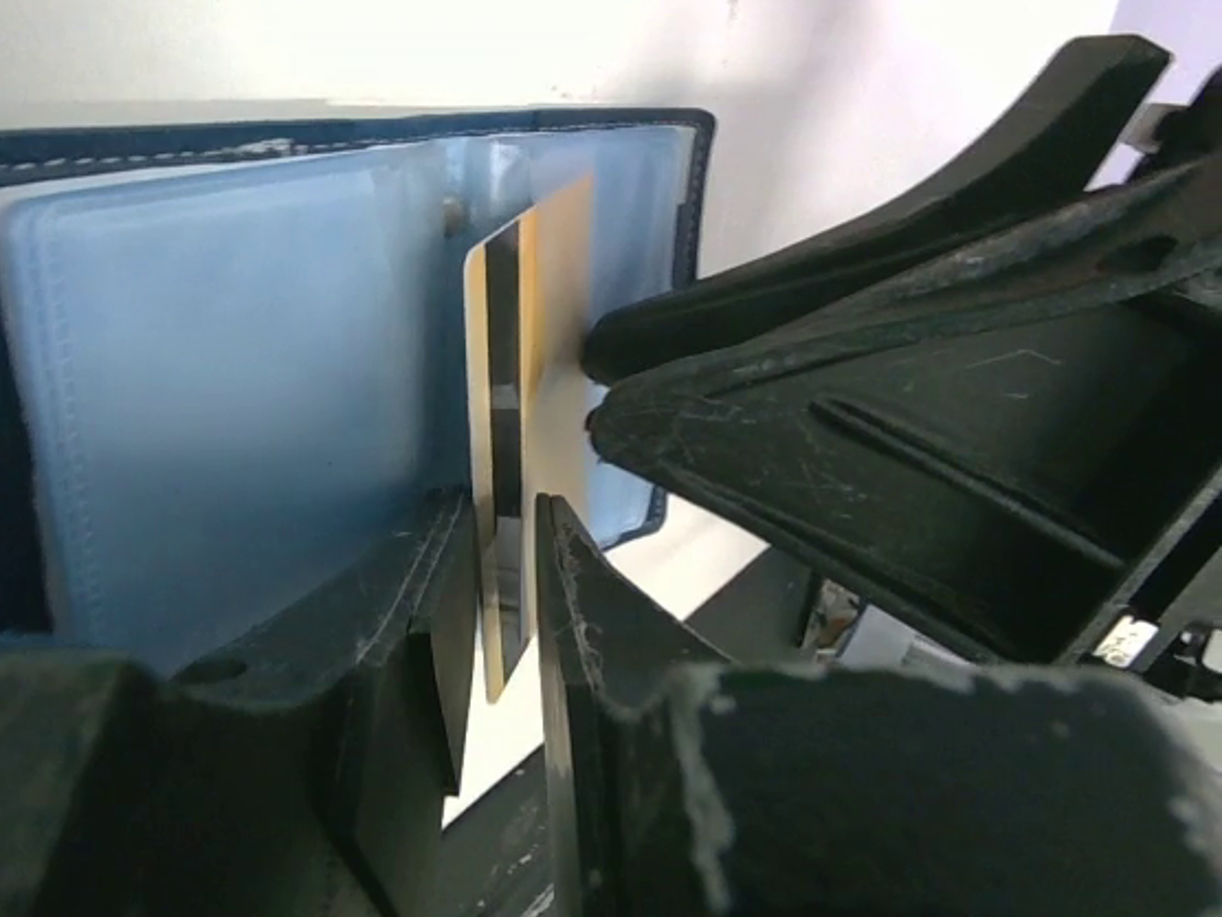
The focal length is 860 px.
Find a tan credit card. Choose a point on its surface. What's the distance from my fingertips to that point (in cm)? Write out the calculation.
Where the fingertips would meet: at (501, 502), depth ≈ 15.0 cm
Tan credit card: at (526, 278), depth ≈ 13.9 cm
Forward = object depth - fingertip depth = 13.9 - 15.0 = -1.1 cm
Right of the fingertips ≈ 0.4 cm
Down from the fingertips ≈ -3.7 cm
Distance = √(forward² + right² + down²) = √((-1.1)² + 0.4² + (-3.7)²) = 3.9 cm
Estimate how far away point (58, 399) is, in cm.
9.0
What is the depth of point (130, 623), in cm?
10.5
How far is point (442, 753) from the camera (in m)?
0.11
